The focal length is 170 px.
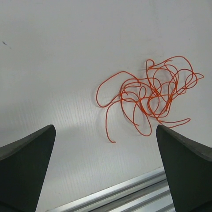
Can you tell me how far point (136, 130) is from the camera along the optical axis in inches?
13.31

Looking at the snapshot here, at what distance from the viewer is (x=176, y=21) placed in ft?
1.31

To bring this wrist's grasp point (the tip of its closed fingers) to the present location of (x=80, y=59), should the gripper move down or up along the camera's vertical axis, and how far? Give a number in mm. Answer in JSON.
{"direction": "up", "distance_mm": 104}

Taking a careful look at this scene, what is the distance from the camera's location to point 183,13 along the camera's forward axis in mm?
409

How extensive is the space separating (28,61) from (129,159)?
24.9cm

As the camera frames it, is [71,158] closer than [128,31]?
Yes

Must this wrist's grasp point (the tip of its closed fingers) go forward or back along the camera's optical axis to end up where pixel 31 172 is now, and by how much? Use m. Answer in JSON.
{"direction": "back", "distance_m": 0.047}

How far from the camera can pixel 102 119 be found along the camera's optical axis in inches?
12.45

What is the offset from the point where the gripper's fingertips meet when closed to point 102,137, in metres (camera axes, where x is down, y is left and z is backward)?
(0.036, 0.002, -0.165)

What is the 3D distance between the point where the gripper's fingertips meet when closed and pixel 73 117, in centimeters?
15.9

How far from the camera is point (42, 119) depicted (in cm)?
28.2

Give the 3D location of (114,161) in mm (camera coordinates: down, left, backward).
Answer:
(105, -15, -319)

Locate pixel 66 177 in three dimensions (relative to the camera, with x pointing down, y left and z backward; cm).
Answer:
(12.2, 6.9, -29.0)

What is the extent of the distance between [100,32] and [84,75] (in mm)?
92

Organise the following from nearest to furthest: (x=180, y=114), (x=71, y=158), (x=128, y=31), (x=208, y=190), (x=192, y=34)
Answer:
(x=208, y=190) → (x=71, y=158) → (x=128, y=31) → (x=180, y=114) → (x=192, y=34)

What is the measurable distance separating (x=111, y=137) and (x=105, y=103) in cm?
6.5

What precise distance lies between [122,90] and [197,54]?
223 millimetres

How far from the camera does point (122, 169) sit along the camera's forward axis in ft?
1.06

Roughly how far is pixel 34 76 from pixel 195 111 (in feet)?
1.14

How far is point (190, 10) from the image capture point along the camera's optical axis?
419mm

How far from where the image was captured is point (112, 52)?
1.095 feet

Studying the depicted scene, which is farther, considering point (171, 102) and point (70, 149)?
point (171, 102)

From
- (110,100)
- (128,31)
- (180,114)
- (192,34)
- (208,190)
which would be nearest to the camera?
(208,190)

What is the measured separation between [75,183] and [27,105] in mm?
156

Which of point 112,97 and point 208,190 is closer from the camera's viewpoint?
point 208,190

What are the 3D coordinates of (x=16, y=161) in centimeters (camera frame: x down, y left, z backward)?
(2.8, 4.6, -8.6)

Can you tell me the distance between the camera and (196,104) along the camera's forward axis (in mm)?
396
